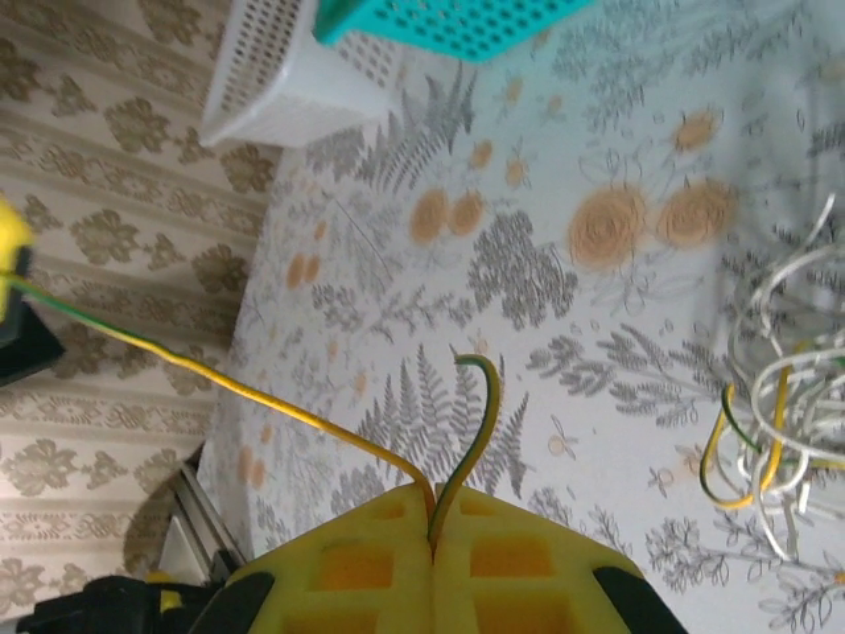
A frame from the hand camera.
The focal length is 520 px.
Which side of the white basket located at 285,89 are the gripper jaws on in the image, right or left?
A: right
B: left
A
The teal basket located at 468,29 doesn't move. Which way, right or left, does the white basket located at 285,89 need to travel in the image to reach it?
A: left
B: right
B
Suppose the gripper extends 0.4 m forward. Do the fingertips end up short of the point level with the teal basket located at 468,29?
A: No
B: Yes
A
